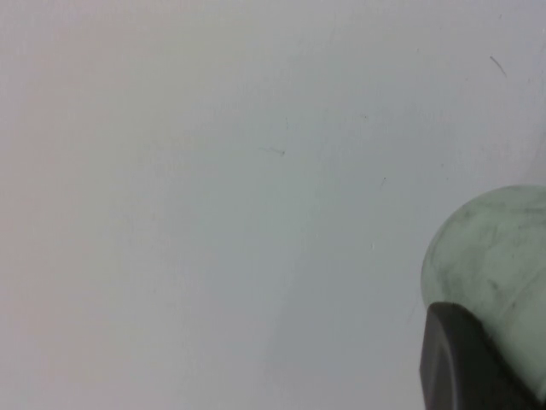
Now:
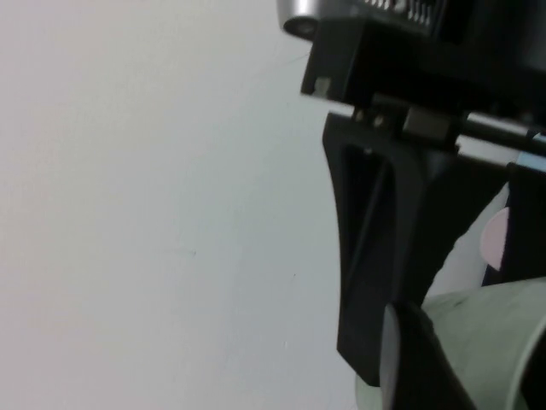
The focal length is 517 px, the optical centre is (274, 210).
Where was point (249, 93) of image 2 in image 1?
out of view
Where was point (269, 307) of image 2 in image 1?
[363, 201]
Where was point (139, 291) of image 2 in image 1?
[237, 180]
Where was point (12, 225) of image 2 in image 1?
[117, 111]
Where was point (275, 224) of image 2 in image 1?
[374, 115]
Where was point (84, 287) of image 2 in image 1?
[186, 174]
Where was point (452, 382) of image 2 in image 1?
on the gripper
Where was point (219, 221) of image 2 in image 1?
[316, 112]
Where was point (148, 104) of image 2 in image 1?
out of view
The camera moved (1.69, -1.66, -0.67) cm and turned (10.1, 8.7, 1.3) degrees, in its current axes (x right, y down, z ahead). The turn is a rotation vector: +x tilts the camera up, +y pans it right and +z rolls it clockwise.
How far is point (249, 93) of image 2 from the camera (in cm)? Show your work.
Match in image 1: out of view, so can't triangulate
Estimated depth ≈ 52.9 cm
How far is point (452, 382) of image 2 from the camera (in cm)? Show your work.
Match in image 1: it moves with the camera, so can't triangulate
Estimated depth ≈ 8.3 cm
